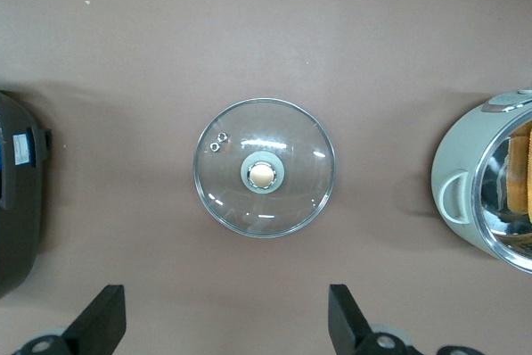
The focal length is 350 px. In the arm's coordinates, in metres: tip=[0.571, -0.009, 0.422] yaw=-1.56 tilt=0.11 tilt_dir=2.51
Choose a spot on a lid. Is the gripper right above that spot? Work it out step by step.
Lid: at (266, 162)
Going straight down, the gripper lands at: (259, 156)
Error right in the picture ≈ 0.011 m
Error up in the picture ≈ -0.010 m
Picture right, in the arm's axes = (cos(yaw), sin(yaw)) = (cos(-1.56), sin(-1.56)) = (0.011, -1.000)
Picture up, in the arm's axes = (-sin(yaw), cos(yaw)) = (1.000, 0.011)
Move = error right * picture right + error up * picture up = 0.011 * (0.011, -1.000) + (-0.010) * (1.000, 0.011) = (-0.010, -0.011) m
Target = tip + move = (0.571, -0.009) + (-0.010, -0.011) = (0.561, -0.020) m
Distance to move = sqrt((-0.010)^2 + (-0.011)^2) = 0.015 m
Lined up (within 0.02 m)? 0.015 < 0.02, so yes
